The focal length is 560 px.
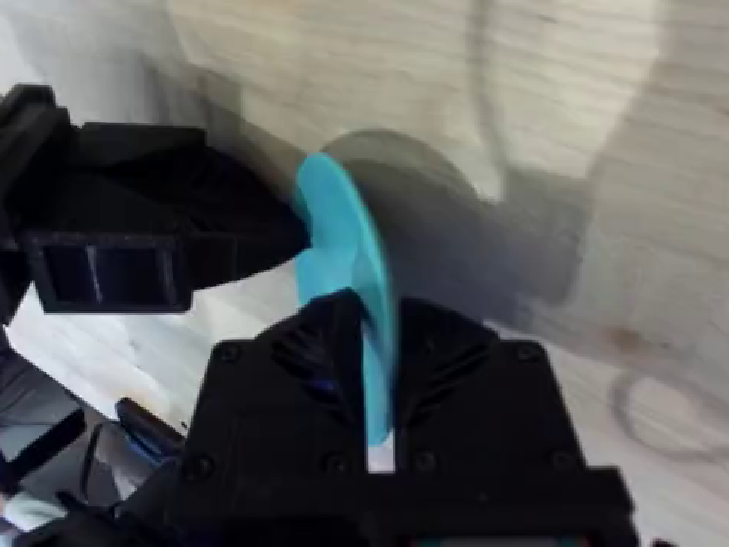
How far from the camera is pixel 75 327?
1.608ft

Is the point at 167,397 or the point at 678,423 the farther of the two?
the point at 167,397

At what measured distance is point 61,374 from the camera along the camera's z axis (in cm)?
57.8

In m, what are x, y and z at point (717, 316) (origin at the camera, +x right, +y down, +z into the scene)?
(0.114, 0.014, 0.177)

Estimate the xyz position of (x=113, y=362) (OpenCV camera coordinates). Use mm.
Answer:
(-218, 77, 487)

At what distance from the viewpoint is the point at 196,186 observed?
0.232 metres

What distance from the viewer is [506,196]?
0.195 meters

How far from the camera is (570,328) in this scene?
0.689ft

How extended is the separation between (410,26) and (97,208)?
0.124 meters

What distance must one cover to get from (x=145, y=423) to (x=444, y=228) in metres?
0.387

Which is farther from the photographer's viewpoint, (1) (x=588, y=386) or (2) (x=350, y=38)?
(1) (x=588, y=386)

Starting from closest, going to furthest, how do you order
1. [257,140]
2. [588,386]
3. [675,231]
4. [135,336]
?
1. [675,231]
2. [588,386]
3. [257,140]
4. [135,336]

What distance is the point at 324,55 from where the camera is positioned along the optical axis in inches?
8.12

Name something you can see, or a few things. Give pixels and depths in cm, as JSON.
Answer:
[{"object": "plate", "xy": [339, 245], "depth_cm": 21.5}]

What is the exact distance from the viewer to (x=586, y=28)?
15.4 centimetres

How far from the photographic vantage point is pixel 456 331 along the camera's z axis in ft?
0.531

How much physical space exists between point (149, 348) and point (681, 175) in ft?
1.255

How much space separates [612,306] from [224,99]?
182mm
